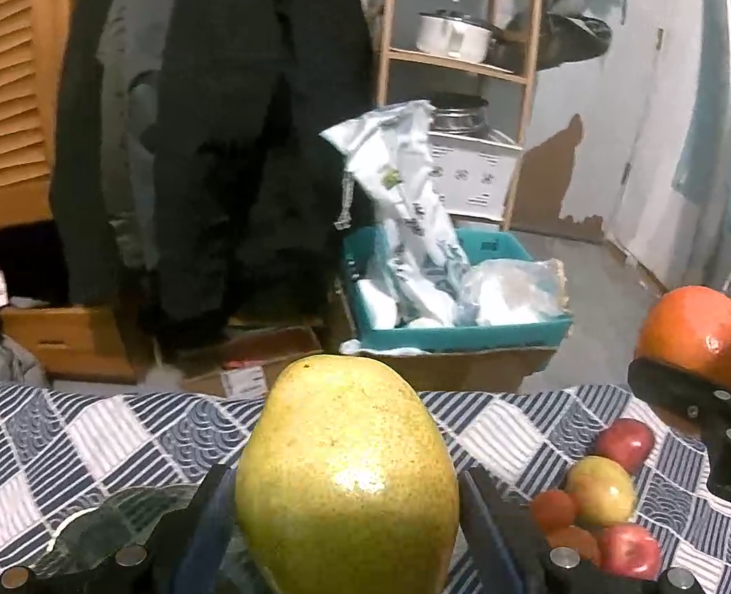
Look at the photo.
### Is the spot at pixel (x=215, y=211) farther from the camera than the spot at pixel (x=341, y=444)?
yes

### What's the straight distance from the spot at pixel (x=255, y=263) over to the spot at pixel (x=699, y=445)? No need to be exact.
about 29 inches

### How far away from the viewer does the spot at pixel (x=276, y=449) sit? No need to be exact.
about 4 inches

### Depth-wise, the spot at pixel (x=255, y=263) or the spot at pixel (x=627, y=50): which comes first?
the spot at pixel (x=255, y=263)

### Quick check: how far is the spot at pixel (x=627, y=50) from the spot at pixel (x=276, y=449)? No need to be exact.
about 79 inches

